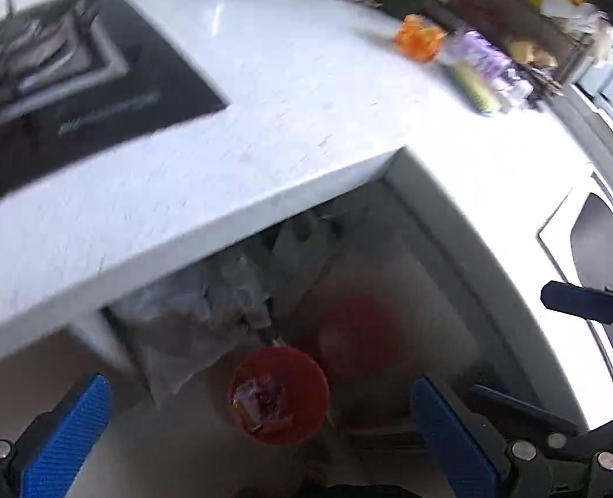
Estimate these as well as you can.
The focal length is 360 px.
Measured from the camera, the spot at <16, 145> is 205 mm away.
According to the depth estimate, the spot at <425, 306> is 397 mm from the camera.
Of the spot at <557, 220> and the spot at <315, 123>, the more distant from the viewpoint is the spot at <557, 220>.
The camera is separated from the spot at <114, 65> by 271 mm.
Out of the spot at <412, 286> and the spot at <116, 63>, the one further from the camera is the spot at <412, 286>.
